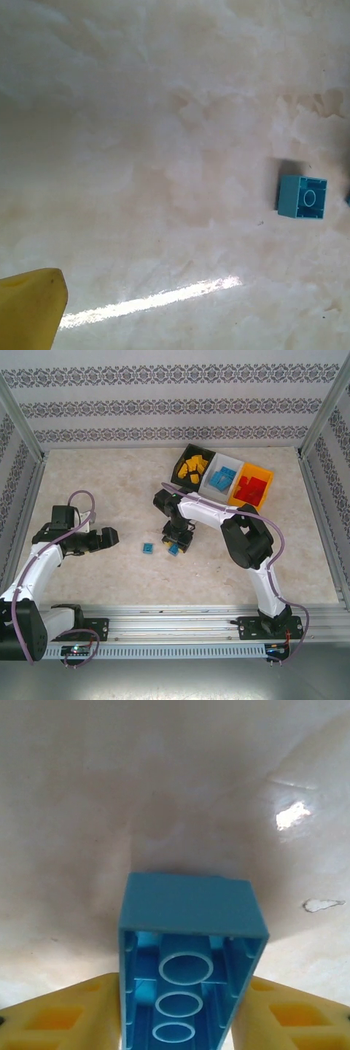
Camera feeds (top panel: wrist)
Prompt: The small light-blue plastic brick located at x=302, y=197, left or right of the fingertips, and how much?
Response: Right: 69 mm

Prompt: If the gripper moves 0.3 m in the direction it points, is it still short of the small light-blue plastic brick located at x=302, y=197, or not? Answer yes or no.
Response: No

